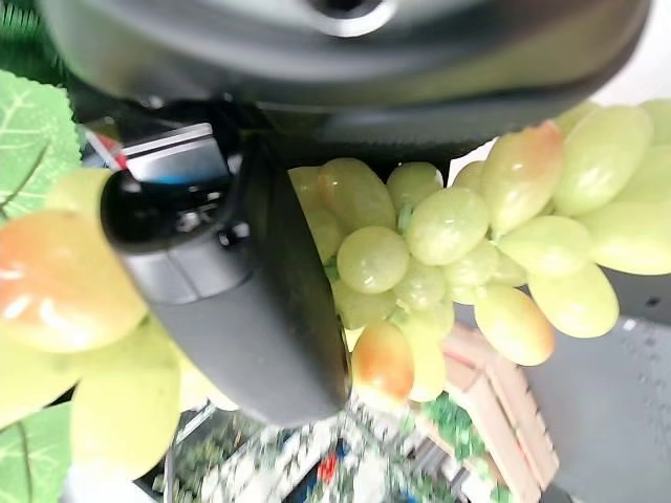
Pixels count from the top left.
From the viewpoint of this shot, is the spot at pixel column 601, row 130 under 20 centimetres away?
Yep
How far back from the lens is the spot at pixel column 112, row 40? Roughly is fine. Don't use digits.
Four centimetres
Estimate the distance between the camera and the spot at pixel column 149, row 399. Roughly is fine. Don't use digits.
Nine centimetres
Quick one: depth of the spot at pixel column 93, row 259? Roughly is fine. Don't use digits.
Eight centimetres
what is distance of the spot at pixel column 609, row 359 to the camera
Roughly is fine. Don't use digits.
Thirty-nine centimetres
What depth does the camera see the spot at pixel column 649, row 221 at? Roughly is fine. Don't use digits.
Nine centimetres
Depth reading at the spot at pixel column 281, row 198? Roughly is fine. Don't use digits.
Seven centimetres
